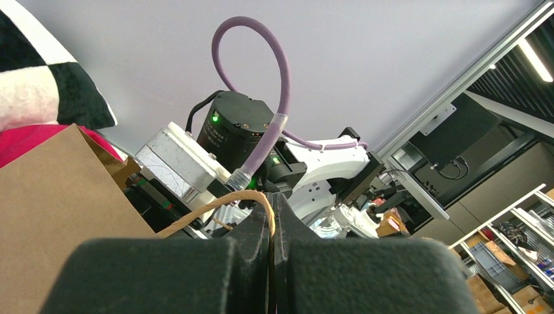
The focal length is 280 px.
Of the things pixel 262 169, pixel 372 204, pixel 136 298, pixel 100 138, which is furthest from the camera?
pixel 372 204

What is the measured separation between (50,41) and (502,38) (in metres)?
0.987

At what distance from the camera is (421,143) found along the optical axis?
2.921 feet

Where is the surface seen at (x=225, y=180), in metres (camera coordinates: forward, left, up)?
(0.172, 0.033, -0.012)

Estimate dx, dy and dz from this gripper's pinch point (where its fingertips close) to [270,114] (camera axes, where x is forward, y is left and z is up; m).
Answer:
(0.122, 0.005, 0.063)

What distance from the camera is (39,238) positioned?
13.1cm

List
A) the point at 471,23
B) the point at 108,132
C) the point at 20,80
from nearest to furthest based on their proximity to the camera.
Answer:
1. the point at 20,80
2. the point at 471,23
3. the point at 108,132

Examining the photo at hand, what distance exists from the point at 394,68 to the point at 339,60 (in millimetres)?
143

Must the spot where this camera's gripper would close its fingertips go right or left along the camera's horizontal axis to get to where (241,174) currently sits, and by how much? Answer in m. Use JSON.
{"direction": "left", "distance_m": 0.021}

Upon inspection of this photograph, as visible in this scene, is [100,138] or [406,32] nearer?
[100,138]

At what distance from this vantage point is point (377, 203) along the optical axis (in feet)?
4.829

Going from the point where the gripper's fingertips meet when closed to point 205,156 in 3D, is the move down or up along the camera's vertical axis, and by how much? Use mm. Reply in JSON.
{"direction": "up", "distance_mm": 21}

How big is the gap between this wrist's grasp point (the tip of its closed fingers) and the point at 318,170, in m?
0.246

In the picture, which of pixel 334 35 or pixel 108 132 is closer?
pixel 334 35

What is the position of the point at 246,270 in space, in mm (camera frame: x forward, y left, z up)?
(46, 5, -18)

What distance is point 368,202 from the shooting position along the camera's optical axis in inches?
55.83

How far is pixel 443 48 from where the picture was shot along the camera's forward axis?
0.685 m

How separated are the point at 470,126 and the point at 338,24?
507 mm

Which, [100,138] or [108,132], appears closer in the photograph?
[100,138]

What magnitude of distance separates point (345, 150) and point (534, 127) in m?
4.942

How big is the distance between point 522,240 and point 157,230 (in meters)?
4.406

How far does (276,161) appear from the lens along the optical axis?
33.3 centimetres

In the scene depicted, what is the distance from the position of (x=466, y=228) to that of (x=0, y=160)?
15.560 ft

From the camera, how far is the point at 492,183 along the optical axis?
413.4 cm

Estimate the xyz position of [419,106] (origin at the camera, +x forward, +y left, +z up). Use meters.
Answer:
(0.752, -0.379, 0.144)

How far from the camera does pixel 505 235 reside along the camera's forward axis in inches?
135.83

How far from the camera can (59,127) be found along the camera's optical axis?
0.505 m
